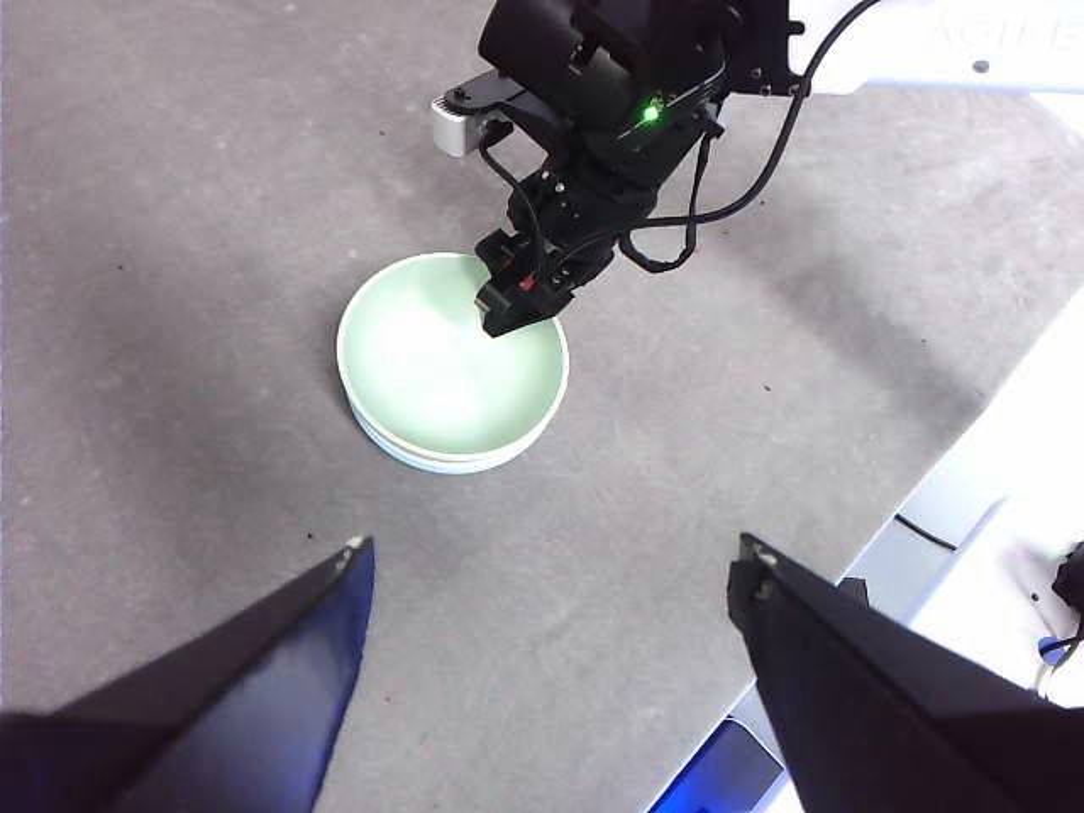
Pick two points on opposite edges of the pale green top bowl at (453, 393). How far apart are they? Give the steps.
Real size: about 14.7 cm
Edge pixels: (359, 292), (537, 432)
Apparent size = sqrt((537 - 359)^2 + (432 - 292)^2) = 226 px
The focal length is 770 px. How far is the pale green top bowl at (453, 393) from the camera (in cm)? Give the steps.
Distance = focal length * real size / apparent size = 770 * 14.7 / 226 = 50.1 cm
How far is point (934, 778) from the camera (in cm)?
7.6
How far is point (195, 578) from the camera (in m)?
0.464
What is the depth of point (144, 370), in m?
0.519
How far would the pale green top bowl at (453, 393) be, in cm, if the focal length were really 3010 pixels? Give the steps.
Distance = focal length * real size / apparent size = 3010 * 14.7 / 226 = 195.8 cm
